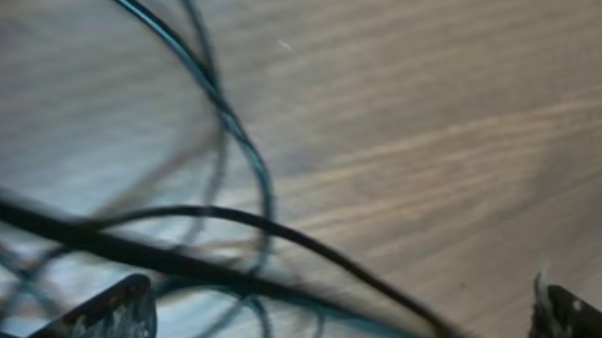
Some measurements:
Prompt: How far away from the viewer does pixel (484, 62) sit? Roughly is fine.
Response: The camera is 27 centimeters from pixel (484, 62).

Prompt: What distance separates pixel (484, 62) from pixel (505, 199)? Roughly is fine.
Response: Best guess: 10 centimeters.

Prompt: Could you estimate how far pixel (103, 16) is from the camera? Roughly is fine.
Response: That's 19 centimeters.

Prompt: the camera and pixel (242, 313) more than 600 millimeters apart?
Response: no

